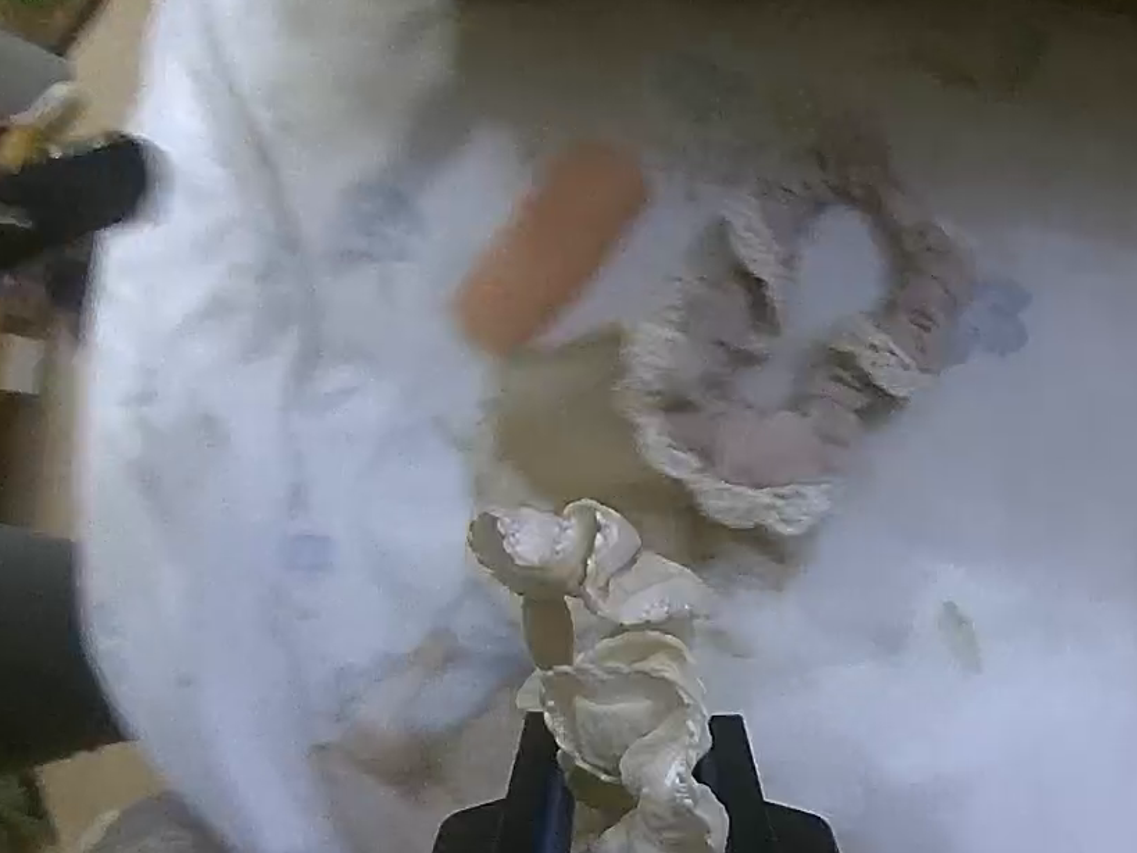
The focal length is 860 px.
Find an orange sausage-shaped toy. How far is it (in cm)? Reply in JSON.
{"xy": [553, 246], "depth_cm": 18.4}
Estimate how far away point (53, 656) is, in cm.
31.6
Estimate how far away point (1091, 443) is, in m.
0.14
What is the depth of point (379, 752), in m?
0.20
